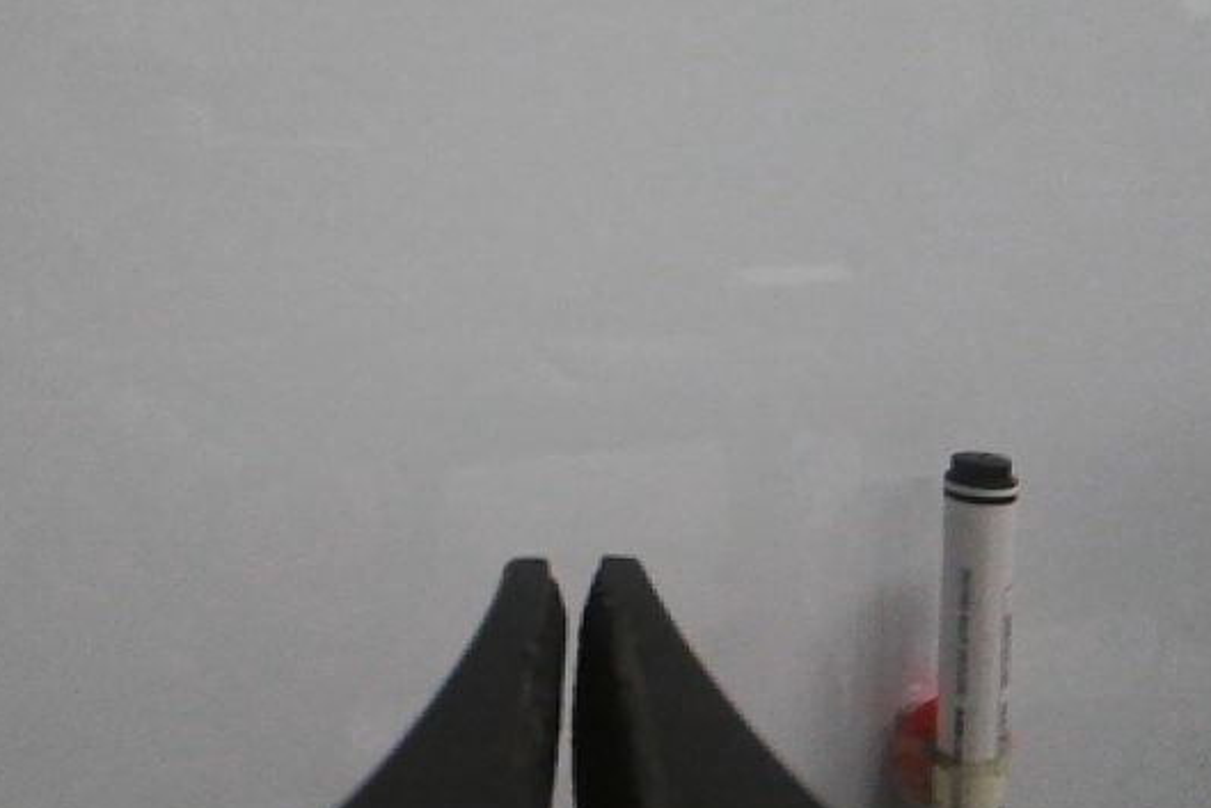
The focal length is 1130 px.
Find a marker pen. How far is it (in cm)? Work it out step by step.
Position in the image: (978, 662)
Endpoints: (937, 680), (1008, 683)
Size in the image = sqrt((1008 - 937)**2 + (683 - 680)**2) = 71 px
Physical size ~ 1.5 cm
Depth = focal length * physical size / size in the image = 1130 * 1.5 / 71 = 23.9 cm
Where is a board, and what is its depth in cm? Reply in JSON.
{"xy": [415, 159], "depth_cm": 21.8}
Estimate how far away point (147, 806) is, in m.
0.227
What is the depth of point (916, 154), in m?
0.249
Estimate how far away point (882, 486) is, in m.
0.251
